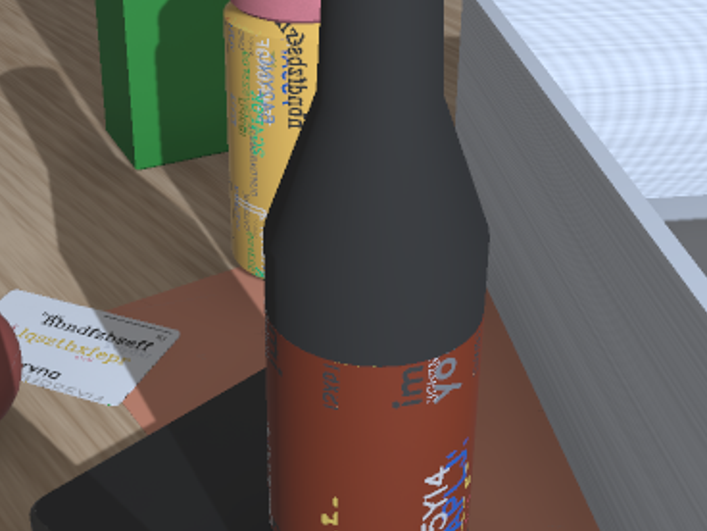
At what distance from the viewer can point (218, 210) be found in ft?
1.998

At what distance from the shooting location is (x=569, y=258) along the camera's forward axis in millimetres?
432

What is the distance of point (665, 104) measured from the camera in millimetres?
592

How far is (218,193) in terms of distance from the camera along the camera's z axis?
624 millimetres

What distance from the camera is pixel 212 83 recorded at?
25.08 inches

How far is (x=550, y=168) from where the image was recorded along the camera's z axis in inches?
17.50

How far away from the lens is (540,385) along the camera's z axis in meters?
0.481

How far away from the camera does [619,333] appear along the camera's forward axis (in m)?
0.389

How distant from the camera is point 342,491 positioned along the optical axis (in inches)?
13.07
